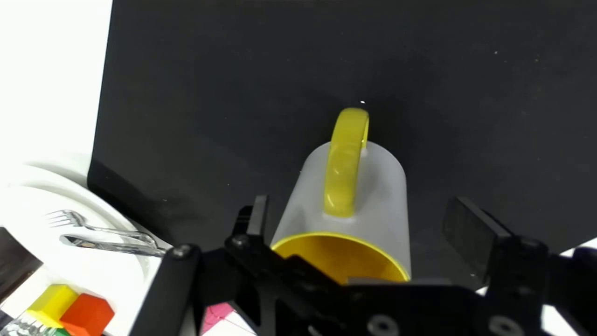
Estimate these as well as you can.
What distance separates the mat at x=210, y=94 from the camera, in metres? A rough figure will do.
~0.25 m.
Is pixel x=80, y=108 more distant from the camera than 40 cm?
No.
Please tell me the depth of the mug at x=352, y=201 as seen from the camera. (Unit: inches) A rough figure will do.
~7 in.
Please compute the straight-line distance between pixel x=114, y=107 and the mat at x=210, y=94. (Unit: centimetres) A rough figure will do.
~10 cm.
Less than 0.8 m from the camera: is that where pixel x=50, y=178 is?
Yes.
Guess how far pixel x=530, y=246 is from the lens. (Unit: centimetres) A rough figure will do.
~11 cm.
